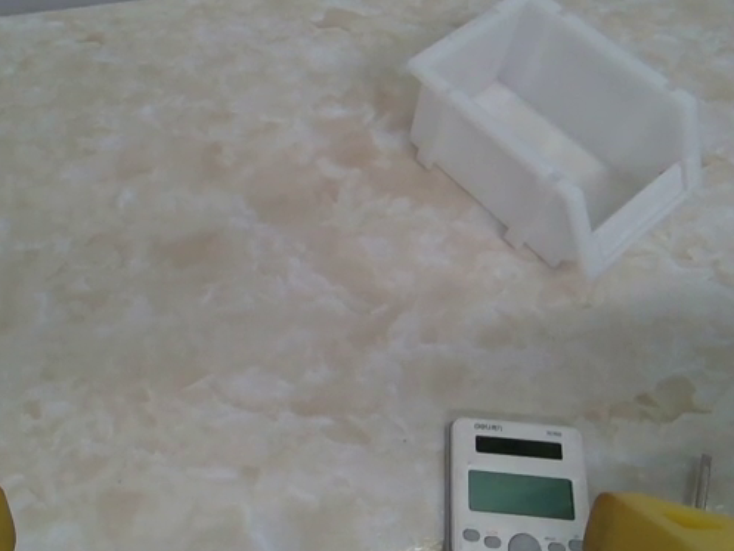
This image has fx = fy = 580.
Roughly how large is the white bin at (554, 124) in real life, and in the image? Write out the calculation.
True span ≈ 18.7 cm
Edges: (450, 34), (658, 221)
Span in pixels = √((658 − 450)² + (221 − 34)²) = 280 px
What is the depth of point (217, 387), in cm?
37.7
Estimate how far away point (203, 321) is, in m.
0.397
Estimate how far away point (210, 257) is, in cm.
41.7
